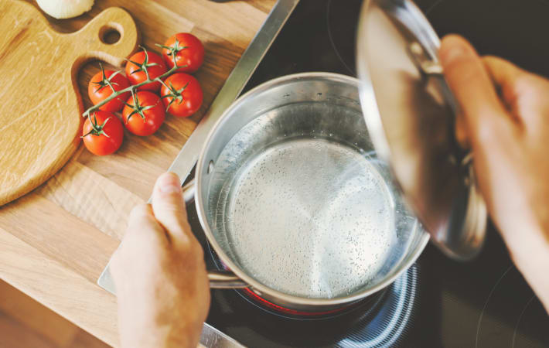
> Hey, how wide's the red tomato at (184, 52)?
42 millimeters
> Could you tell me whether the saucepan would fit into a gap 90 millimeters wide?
no
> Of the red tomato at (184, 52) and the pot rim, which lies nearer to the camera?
the pot rim
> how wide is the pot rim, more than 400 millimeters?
no
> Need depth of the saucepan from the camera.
536 millimeters
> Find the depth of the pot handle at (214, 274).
406 millimeters
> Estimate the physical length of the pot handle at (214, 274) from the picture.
85 millimeters
